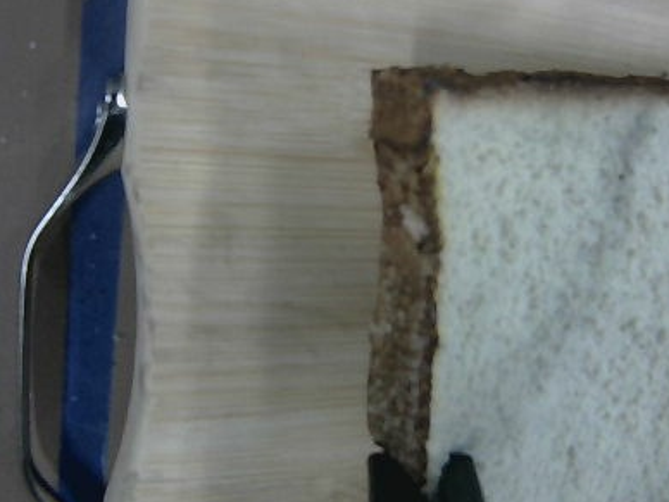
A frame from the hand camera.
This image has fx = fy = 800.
Give the depth of the bread at (x=599, y=302) relative to the camera.
(a) 21.8 cm
(b) 15.6 cm

b

What is the distance between the camera and the wooden cutting board at (x=254, y=59)?
(a) 22.1 cm
(b) 32.5 cm
(c) 15.0 cm
(d) 10.2 cm

c

Tell me how far into the scene the point at (x=330, y=118) sits, measured from the camera.
(a) 76.2 cm
(b) 15.7 cm
(c) 45.1 cm
(d) 26.6 cm

b

For this image, determine the depth of the point at (x=326, y=121).
(a) 10.4 cm
(b) 15.8 cm

b

Guess how far the point at (x=214, y=356) is from the lens.
(a) 16.8 cm
(b) 9.7 cm

a

From where this photo was taken, how far away is the point at (x=261, y=40)?
(a) 14.9 cm
(b) 7.2 cm
(c) 3.5 cm
(d) 1.7 cm

a

Checking: how far is the point at (x=64, y=88) from my camera right now?
(a) 9.4 cm
(b) 5.7 cm
(c) 15.5 cm

c

